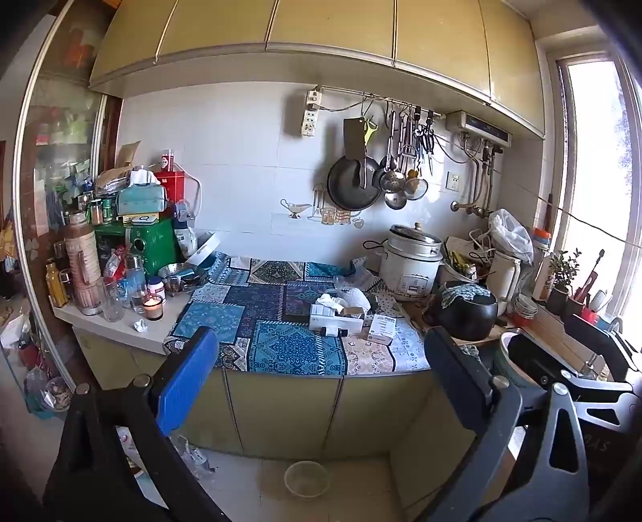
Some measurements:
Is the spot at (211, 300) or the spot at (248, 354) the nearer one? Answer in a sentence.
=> The spot at (248, 354) is closer.
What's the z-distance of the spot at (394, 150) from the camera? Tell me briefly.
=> Approximately 894 millimeters.
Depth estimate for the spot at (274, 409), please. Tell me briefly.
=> Approximately 673 millimeters.
